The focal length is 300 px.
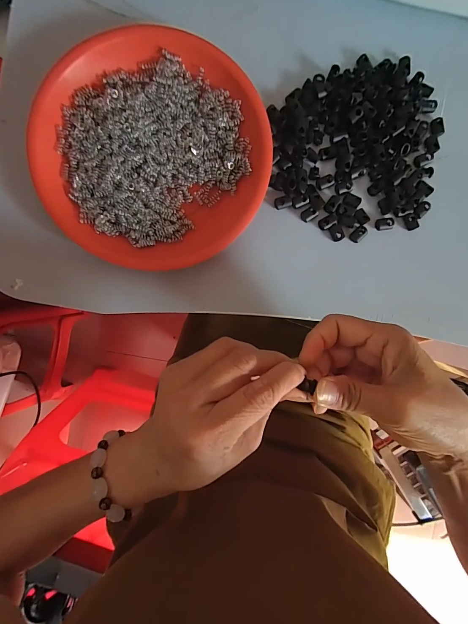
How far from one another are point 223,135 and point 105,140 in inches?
3.95

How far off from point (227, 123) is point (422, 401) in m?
0.26

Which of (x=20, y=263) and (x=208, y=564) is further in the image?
(x=20, y=263)

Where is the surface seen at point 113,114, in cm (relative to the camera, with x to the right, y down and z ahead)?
(-10.0, -16.4, 25.3)

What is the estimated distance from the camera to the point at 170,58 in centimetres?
25.5

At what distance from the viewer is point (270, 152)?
25.8 centimetres

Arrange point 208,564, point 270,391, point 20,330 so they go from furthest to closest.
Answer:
point 20,330
point 208,564
point 270,391

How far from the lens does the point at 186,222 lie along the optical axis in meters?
0.27

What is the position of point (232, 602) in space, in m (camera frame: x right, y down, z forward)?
(-0.001, 0.173, 0.181)

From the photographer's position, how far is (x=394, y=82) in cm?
27.6

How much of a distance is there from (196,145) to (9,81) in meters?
0.17

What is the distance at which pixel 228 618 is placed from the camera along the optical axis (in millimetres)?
174

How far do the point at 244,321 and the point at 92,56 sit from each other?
0.33 m

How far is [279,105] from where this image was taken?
11.01 inches

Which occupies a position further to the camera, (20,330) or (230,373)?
(20,330)

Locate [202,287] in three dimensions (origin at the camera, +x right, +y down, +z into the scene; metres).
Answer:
(-0.029, -0.023, 0.282)

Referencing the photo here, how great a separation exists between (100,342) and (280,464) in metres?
0.79

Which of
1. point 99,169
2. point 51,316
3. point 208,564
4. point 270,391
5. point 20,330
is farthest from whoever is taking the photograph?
point 20,330

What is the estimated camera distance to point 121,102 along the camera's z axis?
0.25 meters

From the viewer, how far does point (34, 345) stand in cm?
97.5

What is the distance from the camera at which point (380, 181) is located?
0.927ft

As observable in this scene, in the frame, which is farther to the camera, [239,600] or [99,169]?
[99,169]

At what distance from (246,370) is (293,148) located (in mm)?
210
